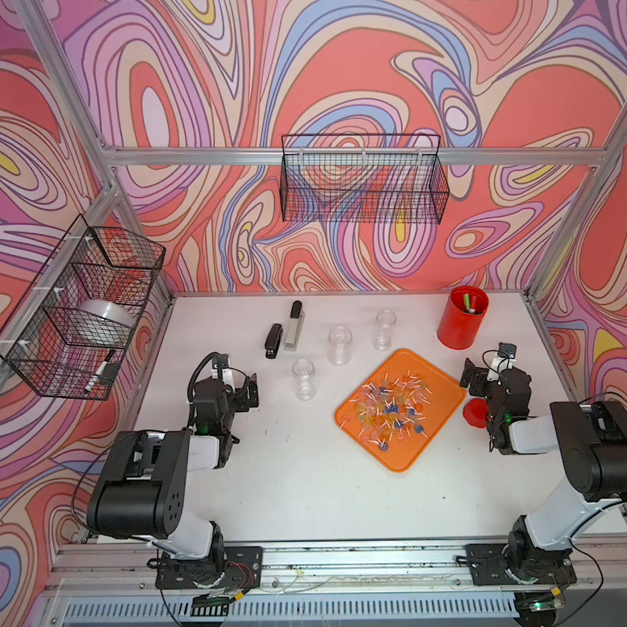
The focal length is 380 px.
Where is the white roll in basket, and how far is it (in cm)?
(94, 321), 71.1 cm
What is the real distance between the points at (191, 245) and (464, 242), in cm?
80.2
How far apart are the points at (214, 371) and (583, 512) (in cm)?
68.0
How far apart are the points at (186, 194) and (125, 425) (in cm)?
62.0
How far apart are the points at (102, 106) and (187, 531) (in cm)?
88.0
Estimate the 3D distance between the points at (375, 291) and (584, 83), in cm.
71.3
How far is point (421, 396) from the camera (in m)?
0.982
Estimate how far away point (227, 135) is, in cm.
89.6
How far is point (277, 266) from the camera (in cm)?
119.2
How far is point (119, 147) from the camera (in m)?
0.897
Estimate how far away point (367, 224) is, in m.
1.095
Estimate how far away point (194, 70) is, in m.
0.796
